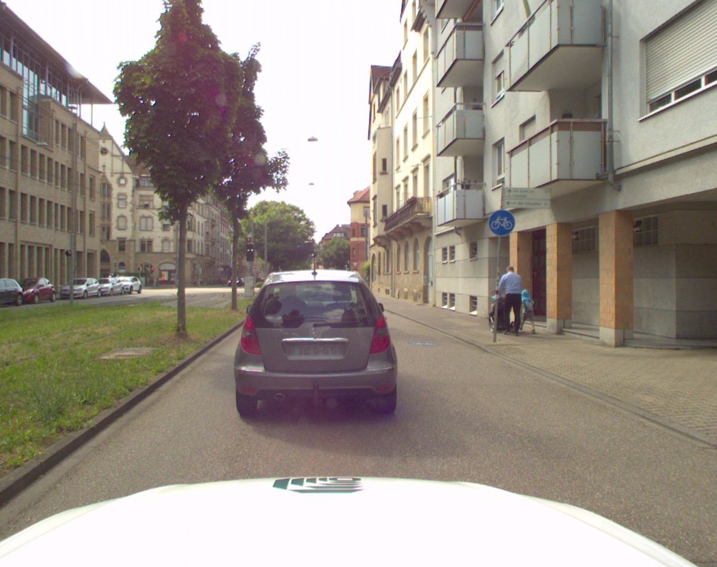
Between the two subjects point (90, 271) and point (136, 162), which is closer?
point (136, 162)

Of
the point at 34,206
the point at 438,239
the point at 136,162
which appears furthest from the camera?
the point at 34,206

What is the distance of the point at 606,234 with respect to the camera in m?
12.0

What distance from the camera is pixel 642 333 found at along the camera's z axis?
12.9 meters

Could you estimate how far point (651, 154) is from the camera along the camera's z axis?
10.5 m

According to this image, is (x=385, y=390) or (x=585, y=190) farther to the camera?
(x=585, y=190)

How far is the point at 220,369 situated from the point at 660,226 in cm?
985

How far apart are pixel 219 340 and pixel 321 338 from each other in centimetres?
765

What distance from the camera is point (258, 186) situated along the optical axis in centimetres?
2020

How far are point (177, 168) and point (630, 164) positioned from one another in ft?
29.7

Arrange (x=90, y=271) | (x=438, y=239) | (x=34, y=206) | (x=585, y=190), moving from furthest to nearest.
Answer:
(x=90, y=271) → (x=34, y=206) → (x=438, y=239) → (x=585, y=190)

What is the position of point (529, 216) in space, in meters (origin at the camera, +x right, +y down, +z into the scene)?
(4.79, -1.88, 15.85)

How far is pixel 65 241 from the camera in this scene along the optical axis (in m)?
41.8

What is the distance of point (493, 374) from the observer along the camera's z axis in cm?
885

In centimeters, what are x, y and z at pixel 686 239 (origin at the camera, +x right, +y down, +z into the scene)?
(674, -92, 1187)

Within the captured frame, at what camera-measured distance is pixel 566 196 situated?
13766mm

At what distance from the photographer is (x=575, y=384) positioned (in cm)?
822

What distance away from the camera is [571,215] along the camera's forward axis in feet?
44.2

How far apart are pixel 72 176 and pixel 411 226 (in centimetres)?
3011

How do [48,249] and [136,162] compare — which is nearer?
[136,162]

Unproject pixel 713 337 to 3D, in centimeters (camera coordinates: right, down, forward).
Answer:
(730, 110, 1196)

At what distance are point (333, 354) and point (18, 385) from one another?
4.36m

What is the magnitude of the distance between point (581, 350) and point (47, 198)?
3979 cm
